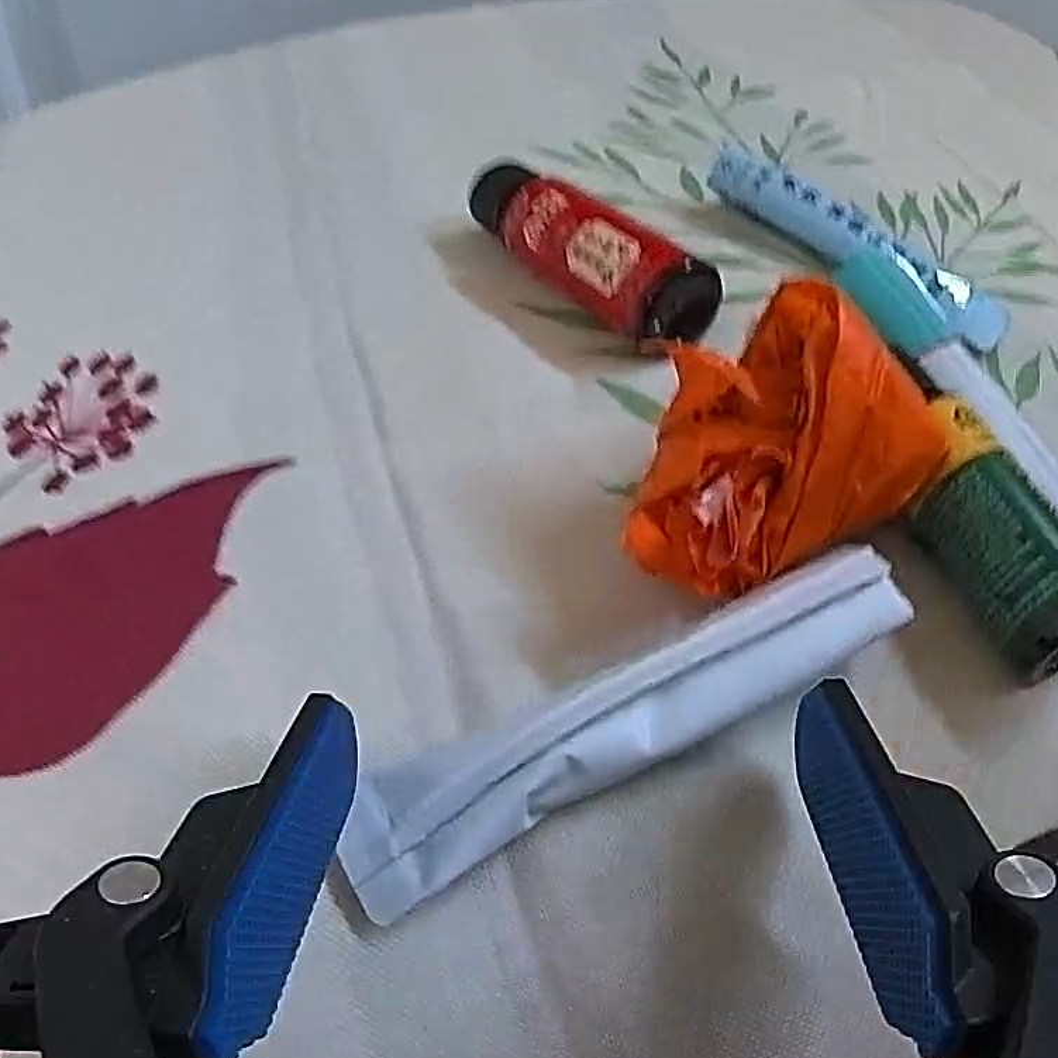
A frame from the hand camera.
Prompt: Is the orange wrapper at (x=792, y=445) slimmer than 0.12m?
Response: yes

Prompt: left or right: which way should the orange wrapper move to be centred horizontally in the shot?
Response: left

